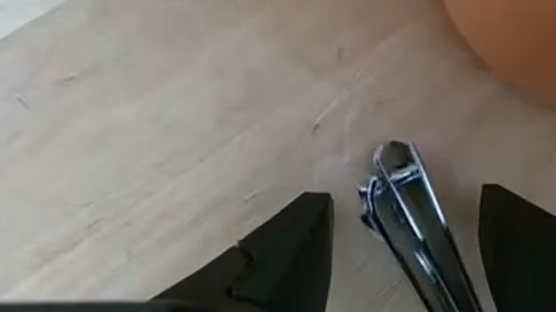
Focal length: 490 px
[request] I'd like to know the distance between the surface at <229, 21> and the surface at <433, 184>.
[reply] Roughly 55 millimeters in a straight line.
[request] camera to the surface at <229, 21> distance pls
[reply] Around 104 millimeters.
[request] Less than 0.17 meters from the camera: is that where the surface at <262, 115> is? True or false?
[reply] True.
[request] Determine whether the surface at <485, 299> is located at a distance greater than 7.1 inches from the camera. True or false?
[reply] False.
